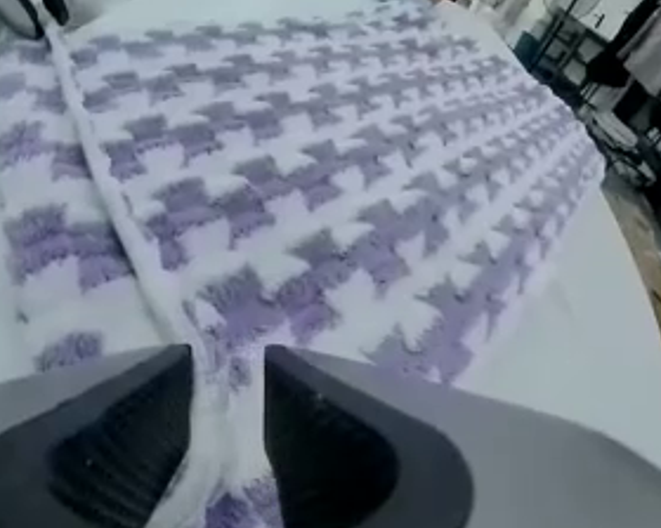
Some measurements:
point (50, 142) distance from viewpoint = 5.6 inches
measured depth of point (213, 185) = 6.8 inches
measured distance point (213, 185) to point (258, 225) = 1.3 inches
lens-to-point (326, 67) distance = 11.3 inches
point (305, 253) distance from viewpoint = 7.0 inches
sensor-to-point (251, 288) distance = 6.2 inches
lens-to-point (258, 225) distance = 6.8 inches
point (331, 128) distance from viewpoint = 9.4 inches
